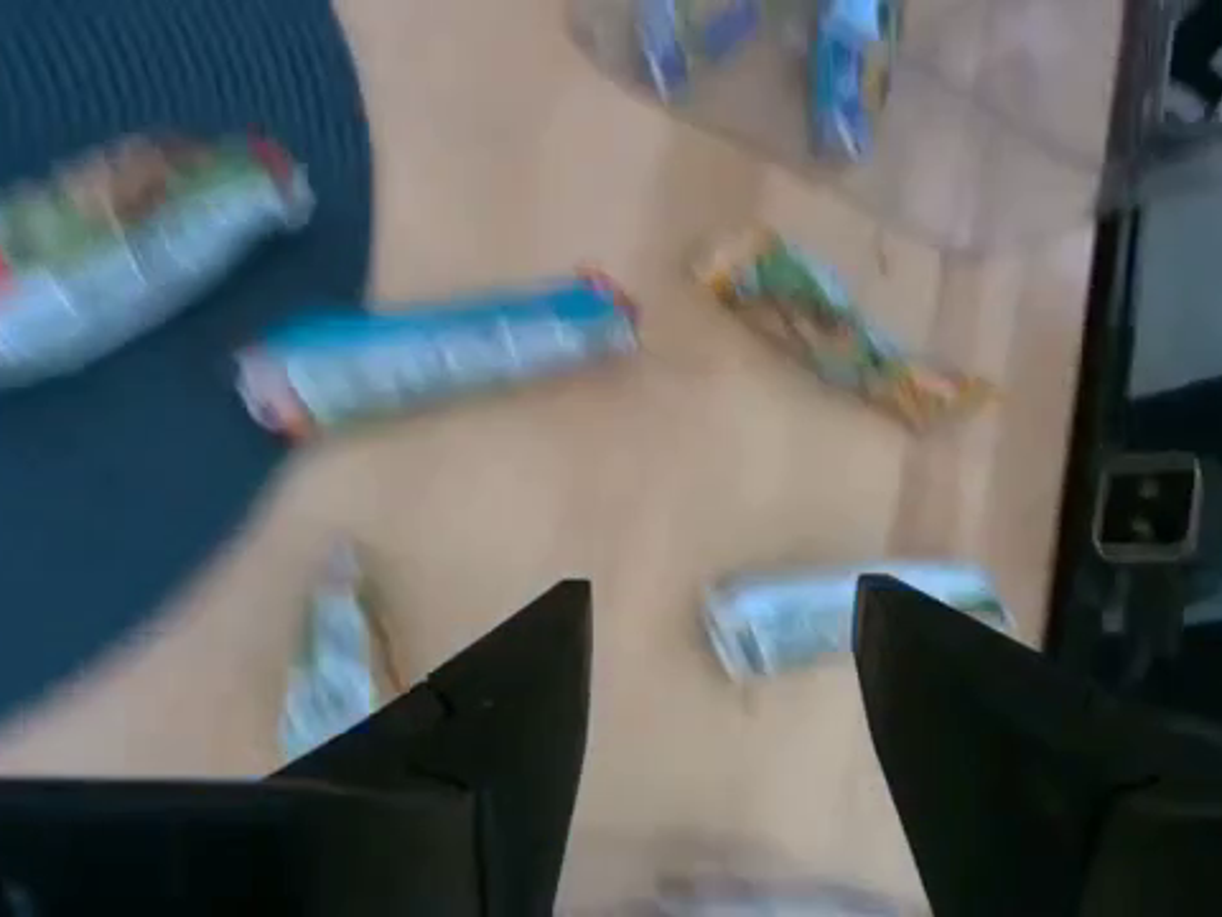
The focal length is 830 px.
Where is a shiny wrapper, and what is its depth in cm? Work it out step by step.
Pixel: (11, 284)
Edge pixels: (32, 185), (93, 358)
Size in the image = √((93 − 32)² + (358 − 185)²) = 183 px
True size ≈ 4.9 cm
Distance = focal length × true size / size in the image = 830 × 4.9 / 183 = 22.2 cm
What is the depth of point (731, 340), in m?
0.335
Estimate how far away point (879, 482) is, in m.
0.353
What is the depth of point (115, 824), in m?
0.036
